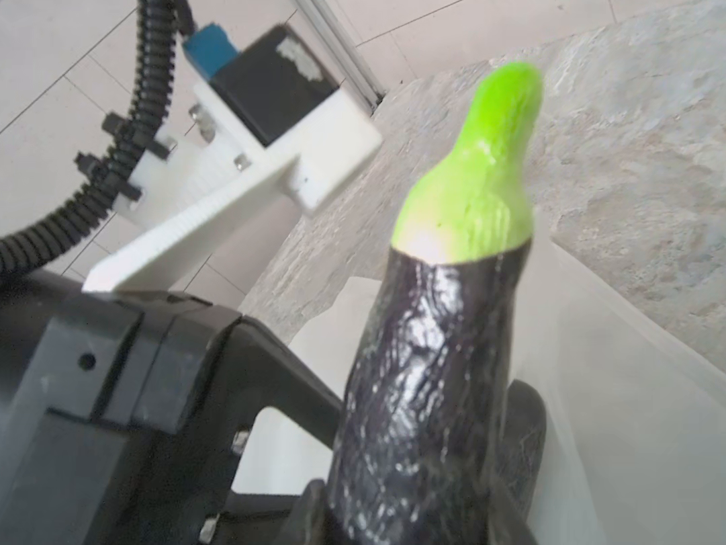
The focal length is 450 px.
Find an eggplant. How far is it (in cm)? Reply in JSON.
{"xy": [413, 467], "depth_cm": 6.9}
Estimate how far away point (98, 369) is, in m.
0.096
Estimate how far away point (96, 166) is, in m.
0.128
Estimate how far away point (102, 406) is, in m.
0.098
